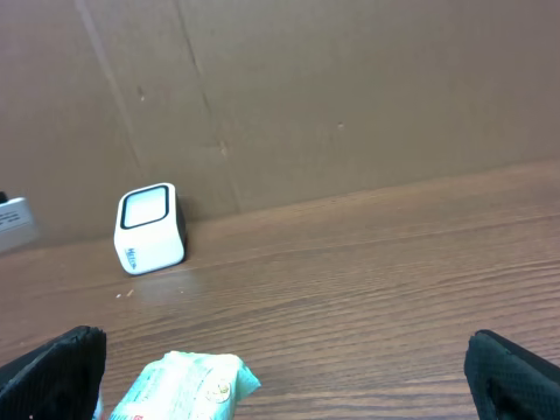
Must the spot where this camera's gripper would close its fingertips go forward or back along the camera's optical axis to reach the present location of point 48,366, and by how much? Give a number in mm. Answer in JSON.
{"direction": "back", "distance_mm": 20}

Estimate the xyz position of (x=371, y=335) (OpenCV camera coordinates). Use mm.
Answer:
(83, 113, 340)

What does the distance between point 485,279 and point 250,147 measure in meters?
0.39

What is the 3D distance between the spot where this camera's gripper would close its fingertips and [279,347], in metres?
0.28

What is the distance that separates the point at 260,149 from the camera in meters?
0.61

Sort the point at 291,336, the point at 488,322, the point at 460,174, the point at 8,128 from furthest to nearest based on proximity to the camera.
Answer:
1. the point at 8,128
2. the point at 460,174
3. the point at 291,336
4. the point at 488,322

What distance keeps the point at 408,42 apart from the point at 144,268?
1.594 ft

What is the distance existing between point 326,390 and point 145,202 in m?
0.39

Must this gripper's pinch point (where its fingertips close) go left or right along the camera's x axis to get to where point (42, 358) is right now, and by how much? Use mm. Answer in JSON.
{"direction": "left", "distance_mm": 48}

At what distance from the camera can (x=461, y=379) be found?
0.914 ft

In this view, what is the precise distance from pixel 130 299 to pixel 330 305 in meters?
0.27

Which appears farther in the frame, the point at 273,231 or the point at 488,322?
the point at 273,231

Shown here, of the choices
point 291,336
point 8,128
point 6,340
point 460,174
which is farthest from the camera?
point 8,128

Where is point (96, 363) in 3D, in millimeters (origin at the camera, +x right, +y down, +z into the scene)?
(-45, 38, 93)

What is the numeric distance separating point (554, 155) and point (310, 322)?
0.47 meters

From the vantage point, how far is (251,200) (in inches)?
25.54

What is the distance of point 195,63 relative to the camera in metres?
0.56

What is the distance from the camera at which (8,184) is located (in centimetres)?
68.6

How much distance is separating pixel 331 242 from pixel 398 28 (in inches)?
12.04

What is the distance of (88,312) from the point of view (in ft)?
1.60

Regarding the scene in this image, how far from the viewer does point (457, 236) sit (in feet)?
1.46

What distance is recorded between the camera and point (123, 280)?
0.54 metres

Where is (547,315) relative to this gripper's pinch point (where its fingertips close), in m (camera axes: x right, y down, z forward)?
(0.224, 0.054, 0.217)

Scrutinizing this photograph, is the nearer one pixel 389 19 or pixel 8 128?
pixel 389 19

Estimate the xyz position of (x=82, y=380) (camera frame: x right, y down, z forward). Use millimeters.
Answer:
(-45, 39, 87)

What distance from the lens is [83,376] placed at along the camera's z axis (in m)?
0.09
